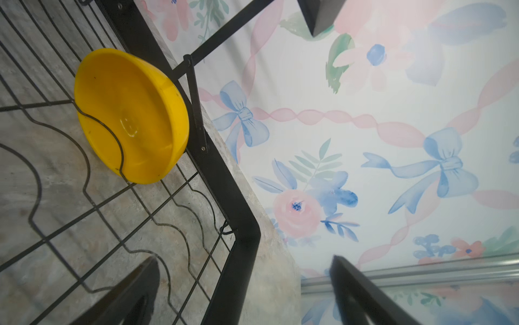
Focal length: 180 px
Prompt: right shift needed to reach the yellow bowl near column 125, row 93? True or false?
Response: false

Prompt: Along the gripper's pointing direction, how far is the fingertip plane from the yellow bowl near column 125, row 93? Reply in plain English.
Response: To be level with the yellow bowl near column 125, row 93, the gripper must still advance 117mm.

